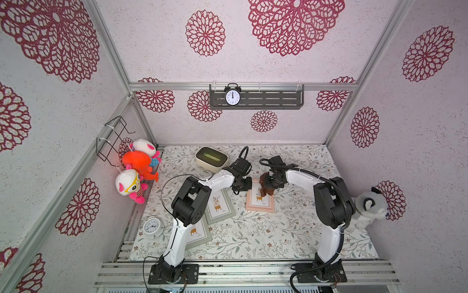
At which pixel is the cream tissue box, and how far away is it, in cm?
(207, 159), 107.9 cm
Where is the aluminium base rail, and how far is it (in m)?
(373, 273), 0.771 m
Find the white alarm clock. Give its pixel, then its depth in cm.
(153, 227), 84.7 cm
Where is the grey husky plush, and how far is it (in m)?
(373, 205), 0.739 m
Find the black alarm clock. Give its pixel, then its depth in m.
(232, 91), 0.907 m
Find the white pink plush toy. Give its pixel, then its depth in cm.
(144, 145), 95.8 cm
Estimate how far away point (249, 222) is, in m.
0.901
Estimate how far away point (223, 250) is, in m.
0.818
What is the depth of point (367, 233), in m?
0.861
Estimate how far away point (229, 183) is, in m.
0.716
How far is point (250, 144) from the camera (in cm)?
126.1
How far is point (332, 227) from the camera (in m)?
0.549
